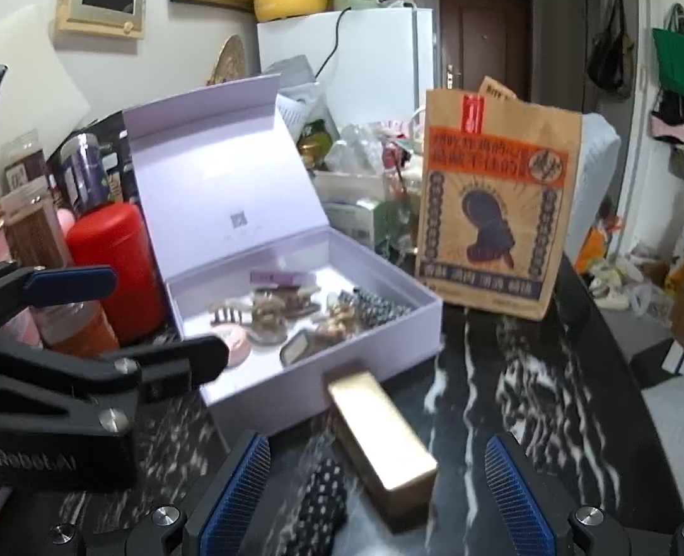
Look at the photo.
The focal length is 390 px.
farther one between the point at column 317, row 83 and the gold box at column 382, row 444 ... the point at column 317, row 83
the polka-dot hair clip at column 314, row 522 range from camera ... 20.9 cm
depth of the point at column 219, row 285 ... 46.2 cm
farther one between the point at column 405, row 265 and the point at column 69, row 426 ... the point at column 405, row 265
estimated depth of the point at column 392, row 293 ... 41.5 cm
